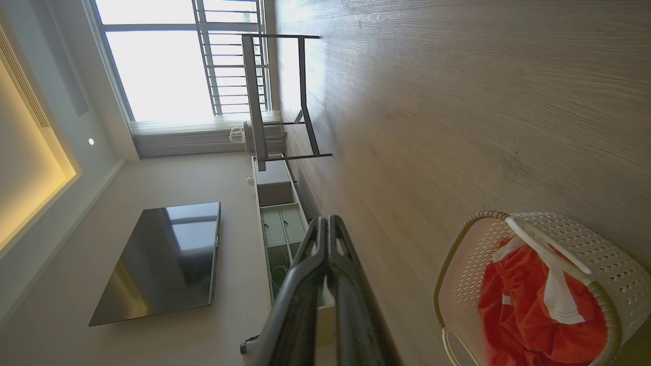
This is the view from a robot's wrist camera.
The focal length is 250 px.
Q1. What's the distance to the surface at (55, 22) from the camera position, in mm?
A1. About 2339 mm

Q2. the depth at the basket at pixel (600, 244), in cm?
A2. About 32.6 cm

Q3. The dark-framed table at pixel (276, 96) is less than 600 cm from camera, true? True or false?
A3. True

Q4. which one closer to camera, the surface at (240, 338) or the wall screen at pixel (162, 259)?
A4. The surface at (240, 338)

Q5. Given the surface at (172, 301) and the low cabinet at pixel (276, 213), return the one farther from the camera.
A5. The low cabinet at pixel (276, 213)

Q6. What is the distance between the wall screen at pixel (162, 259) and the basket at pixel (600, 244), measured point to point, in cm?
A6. About 224.8 cm

